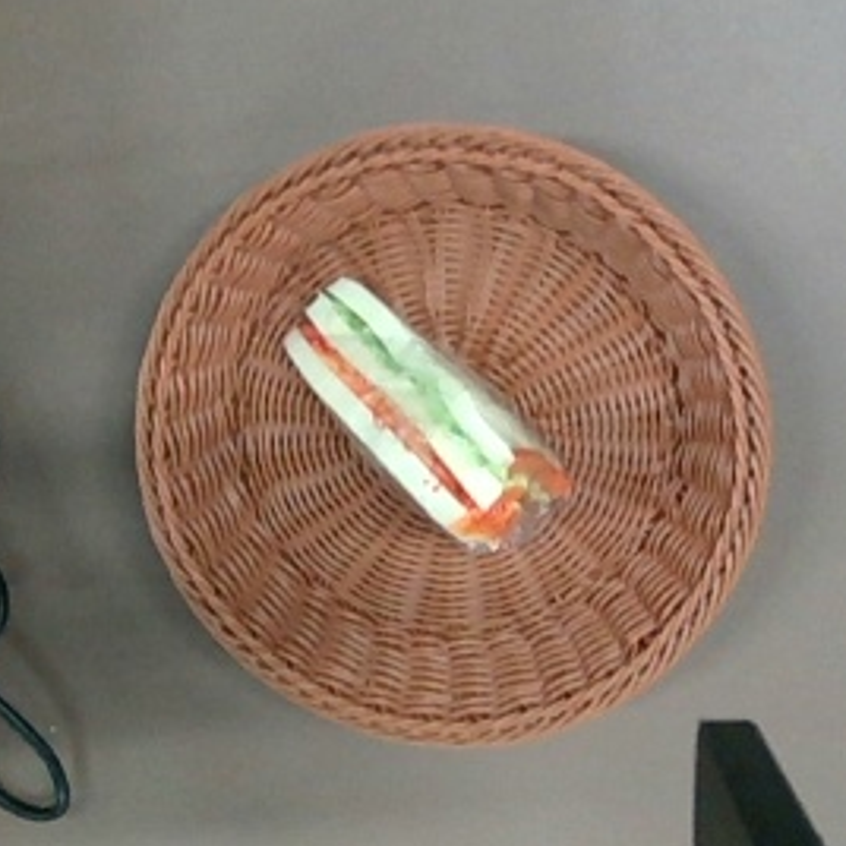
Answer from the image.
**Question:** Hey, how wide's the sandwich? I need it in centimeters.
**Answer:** 5.3

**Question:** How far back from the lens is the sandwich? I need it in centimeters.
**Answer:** 53.3

